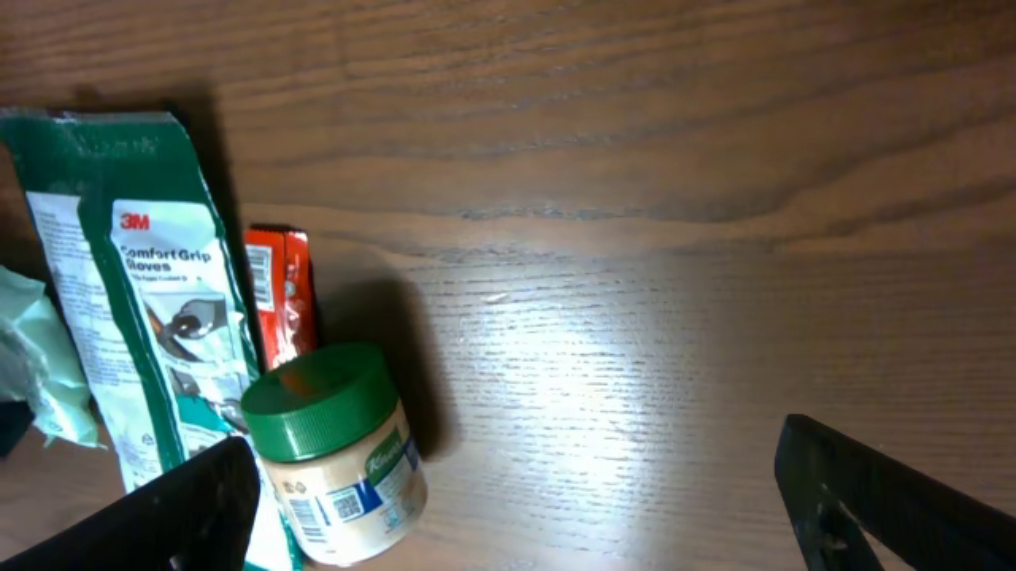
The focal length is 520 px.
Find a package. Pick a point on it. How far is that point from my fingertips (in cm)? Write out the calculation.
Where the fingertips would meet: at (502, 472), depth ≈ 9.5 cm
Package: at (277, 246), depth ≈ 25.2 cm
Forward = object depth - fingertip depth = 25.2 - 9.5 = 15.7 cm
Right of the fingertips ≈ -11.1 cm
Down from the fingertips ≈ -5.3 cm
Distance = √(forward² + right² + down²) = √(15.7² + (-11.1)² + (-5.3)²) = 19.9 cm
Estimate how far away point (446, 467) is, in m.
0.280
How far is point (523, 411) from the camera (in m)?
0.254
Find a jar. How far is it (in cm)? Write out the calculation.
Pixel: (323, 406)
Edges: (272, 480), (408, 429)
Span in pixels = √((408 - 272)² + (480 - 429)²) = 145 px
Physical span ≈ 6.1 cm
Distance = focal length · physical span / span in pixels = 520 · 6.1 / 145 = 21.9 cm
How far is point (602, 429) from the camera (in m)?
0.246
